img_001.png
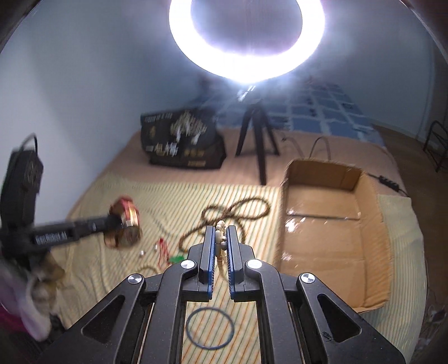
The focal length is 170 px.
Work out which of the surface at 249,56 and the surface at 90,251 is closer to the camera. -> surface at 249,56
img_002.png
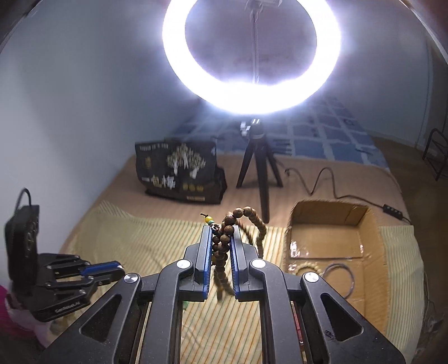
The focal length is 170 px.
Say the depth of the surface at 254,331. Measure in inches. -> 7.4
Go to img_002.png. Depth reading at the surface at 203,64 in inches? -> 8.1
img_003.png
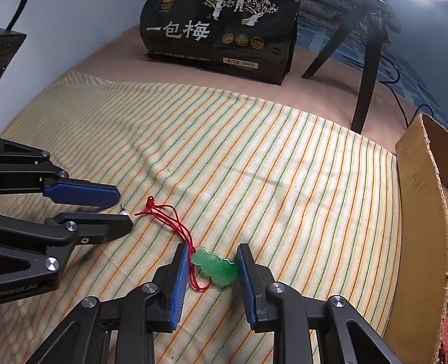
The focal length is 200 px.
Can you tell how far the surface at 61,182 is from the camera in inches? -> 4.0
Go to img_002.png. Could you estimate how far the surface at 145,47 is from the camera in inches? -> 21.6
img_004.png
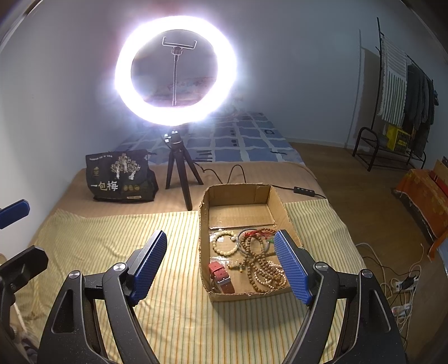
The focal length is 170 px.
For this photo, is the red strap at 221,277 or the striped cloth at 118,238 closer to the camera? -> red strap
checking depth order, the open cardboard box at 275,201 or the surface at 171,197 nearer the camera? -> open cardboard box at 275,201
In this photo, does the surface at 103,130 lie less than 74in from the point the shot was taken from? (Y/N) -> Y
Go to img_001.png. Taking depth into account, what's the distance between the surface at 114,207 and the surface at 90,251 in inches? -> 10.2
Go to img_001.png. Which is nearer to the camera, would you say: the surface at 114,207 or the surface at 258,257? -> surface at 114,207
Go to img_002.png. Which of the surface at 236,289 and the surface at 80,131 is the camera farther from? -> surface at 80,131
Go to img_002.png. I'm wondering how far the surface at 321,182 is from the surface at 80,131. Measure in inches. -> 29.3
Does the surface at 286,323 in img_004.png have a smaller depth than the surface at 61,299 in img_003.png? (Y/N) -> N
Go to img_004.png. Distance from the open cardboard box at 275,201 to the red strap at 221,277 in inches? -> 9.0
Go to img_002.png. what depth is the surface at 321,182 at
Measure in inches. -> 15.5
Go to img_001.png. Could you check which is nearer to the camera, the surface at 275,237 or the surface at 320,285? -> surface at 320,285
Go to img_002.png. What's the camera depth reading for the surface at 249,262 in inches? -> 3.1
